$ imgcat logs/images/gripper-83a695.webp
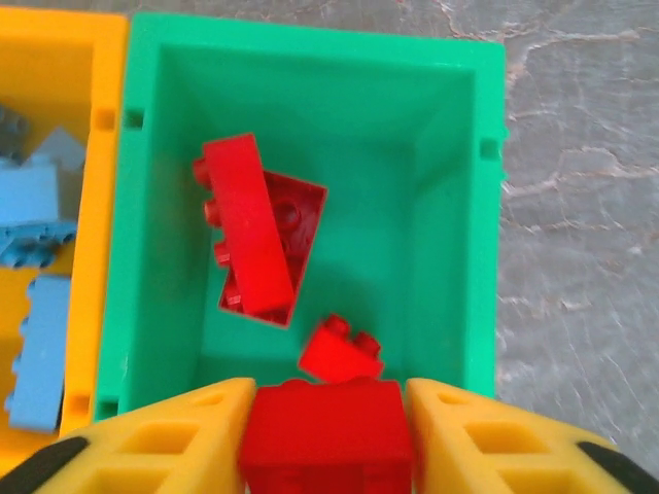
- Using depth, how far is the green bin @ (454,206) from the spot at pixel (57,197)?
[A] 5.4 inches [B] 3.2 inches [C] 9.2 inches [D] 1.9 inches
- [A] 5.4 inches
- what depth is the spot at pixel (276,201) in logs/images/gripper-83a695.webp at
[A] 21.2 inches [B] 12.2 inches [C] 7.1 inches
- [C] 7.1 inches
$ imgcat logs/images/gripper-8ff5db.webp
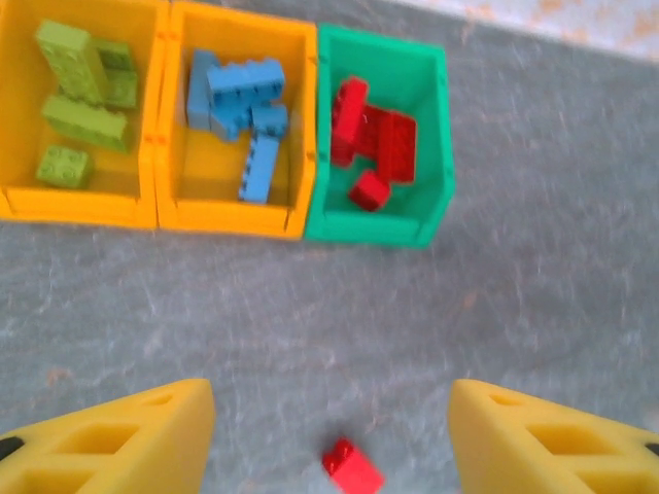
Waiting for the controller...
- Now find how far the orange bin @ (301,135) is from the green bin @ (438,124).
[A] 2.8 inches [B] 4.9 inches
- [B] 4.9 inches
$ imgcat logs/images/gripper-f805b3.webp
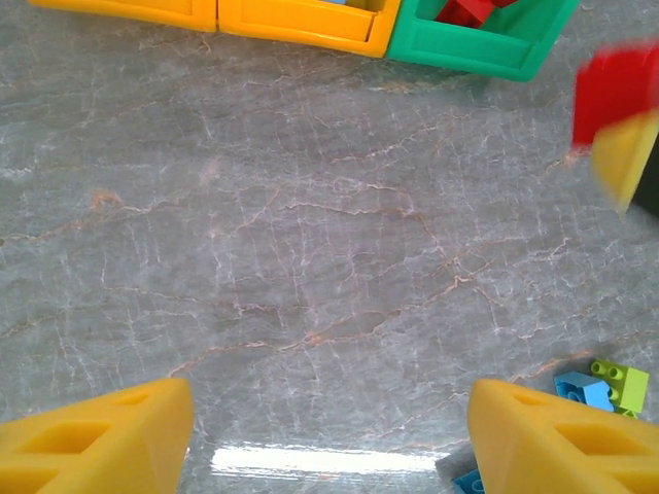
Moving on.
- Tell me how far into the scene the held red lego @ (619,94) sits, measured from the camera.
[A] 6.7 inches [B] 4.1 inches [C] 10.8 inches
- [A] 6.7 inches
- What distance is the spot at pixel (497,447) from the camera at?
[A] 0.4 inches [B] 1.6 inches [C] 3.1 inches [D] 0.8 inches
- [C] 3.1 inches
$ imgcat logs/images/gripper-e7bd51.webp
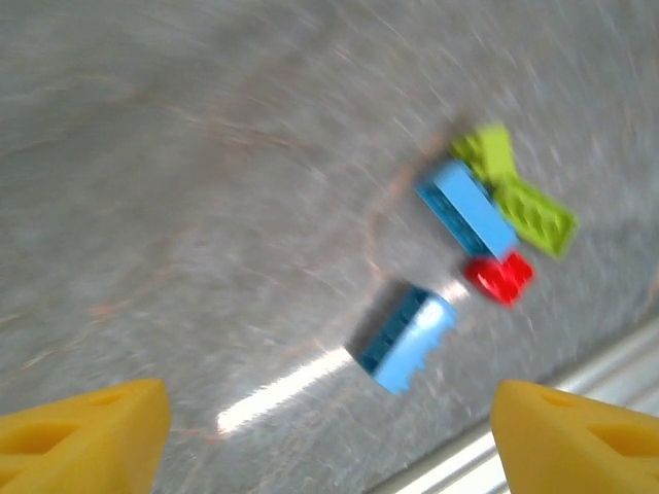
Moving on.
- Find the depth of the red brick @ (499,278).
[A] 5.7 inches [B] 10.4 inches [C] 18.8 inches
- [B] 10.4 inches
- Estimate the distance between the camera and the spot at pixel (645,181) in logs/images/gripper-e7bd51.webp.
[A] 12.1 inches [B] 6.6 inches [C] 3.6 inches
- [A] 12.1 inches
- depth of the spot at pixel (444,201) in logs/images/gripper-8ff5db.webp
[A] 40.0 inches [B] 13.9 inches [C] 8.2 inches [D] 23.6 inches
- [B] 13.9 inches
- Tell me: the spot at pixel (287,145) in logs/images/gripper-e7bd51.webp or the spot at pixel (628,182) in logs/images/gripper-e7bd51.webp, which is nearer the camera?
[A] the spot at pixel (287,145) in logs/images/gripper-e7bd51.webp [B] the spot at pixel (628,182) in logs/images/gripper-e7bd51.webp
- [A] the spot at pixel (287,145) in logs/images/gripper-e7bd51.webp
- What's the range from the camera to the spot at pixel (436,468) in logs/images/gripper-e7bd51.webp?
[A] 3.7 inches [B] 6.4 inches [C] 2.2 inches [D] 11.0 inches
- [D] 11.0 inches
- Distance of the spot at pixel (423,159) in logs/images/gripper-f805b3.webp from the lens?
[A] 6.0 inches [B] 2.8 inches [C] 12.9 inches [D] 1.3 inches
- [C] 12.9 inches
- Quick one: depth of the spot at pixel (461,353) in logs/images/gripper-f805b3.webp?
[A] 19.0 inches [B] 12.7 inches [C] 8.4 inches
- [B] 12.7 inches
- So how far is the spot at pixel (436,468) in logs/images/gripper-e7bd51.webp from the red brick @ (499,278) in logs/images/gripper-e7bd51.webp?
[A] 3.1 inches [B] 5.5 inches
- [B] 5.5 inches
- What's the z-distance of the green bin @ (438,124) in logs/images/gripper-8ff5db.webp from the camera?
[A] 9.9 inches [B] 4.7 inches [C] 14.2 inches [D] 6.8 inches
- [C] 14.2 inches
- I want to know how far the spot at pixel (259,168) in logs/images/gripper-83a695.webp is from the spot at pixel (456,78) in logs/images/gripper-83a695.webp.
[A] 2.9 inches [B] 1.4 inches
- [A] 2.9 inches
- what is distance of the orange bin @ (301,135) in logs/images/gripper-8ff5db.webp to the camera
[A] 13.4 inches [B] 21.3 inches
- [A] 13.4 inches
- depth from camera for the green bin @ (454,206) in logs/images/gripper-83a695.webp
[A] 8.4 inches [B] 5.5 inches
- [B] 5.5 inches
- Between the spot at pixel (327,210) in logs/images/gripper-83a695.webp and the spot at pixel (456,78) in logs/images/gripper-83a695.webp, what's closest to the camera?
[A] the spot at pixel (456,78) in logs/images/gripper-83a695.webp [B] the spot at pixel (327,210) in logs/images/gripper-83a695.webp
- [A] the spot at pixel (456,78) in logs/images/gripper-83a695.webp
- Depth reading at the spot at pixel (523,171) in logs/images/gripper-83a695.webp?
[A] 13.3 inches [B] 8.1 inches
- [B] 8.1 inches
